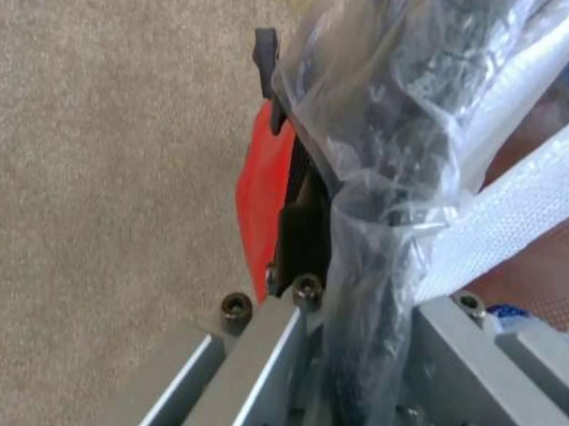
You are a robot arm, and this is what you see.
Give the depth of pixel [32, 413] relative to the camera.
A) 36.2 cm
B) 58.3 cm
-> A)
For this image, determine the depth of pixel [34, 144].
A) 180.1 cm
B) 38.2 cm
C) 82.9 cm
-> B)
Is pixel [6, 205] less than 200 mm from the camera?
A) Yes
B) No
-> B)
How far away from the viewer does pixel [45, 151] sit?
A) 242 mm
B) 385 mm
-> B)
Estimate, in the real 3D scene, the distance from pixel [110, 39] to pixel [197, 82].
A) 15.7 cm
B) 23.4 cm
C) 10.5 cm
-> C)
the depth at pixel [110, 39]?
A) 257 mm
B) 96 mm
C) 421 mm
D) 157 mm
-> C)
